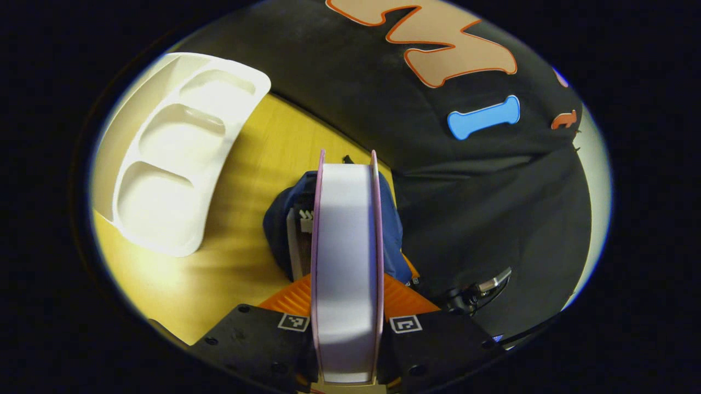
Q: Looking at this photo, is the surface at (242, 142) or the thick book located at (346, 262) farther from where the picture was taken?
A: surface at (242, 142)
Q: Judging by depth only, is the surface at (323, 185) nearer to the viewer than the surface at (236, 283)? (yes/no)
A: Yes.
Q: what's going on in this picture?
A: a gripper with orange and black fingers is around a thick white object with pinkish sides, above a yellow surface with a white divided tray and a black cloth with tan lettering and a blue bone shape.
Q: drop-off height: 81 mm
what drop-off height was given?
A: the drop-off height is 81 mm.
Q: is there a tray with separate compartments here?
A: yes, there is
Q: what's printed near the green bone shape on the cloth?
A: the bone is blue, not green; there's big tan lettering near it
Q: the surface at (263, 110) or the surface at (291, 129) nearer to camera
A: surface at (263, 110)
